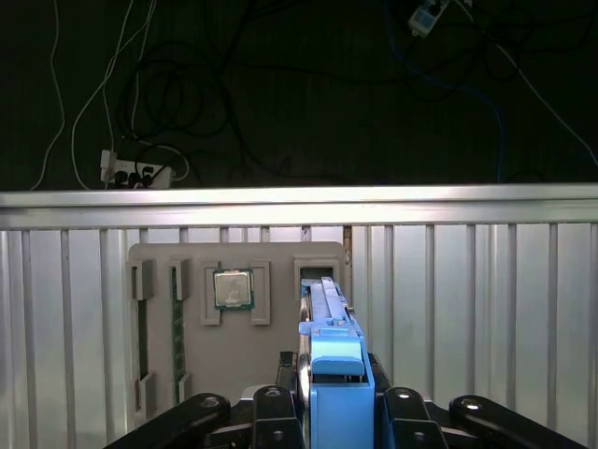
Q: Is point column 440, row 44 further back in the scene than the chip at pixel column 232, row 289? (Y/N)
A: Y
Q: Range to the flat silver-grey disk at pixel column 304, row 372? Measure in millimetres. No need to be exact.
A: 128 millimeters
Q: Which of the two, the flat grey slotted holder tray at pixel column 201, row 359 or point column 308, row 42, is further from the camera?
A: Point column 308, row 42
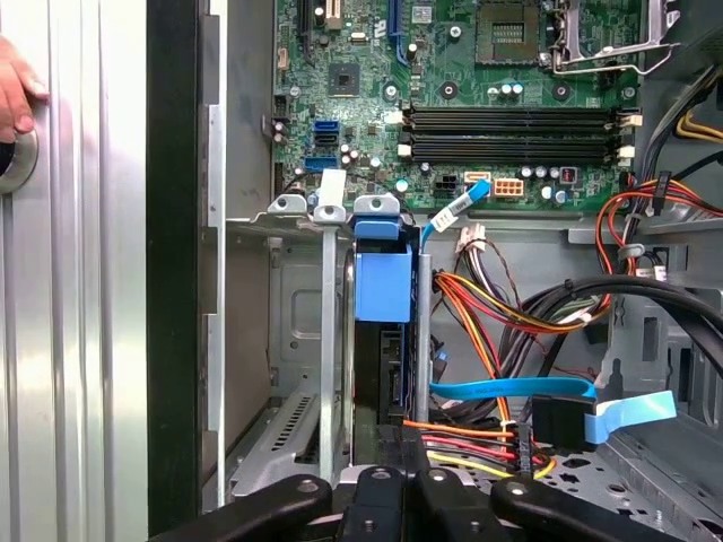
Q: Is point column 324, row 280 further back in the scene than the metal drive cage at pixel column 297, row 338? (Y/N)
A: N
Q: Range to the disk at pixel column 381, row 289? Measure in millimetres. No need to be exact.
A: 173 millimeters
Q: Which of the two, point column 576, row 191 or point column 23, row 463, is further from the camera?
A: Point column 23, row 463
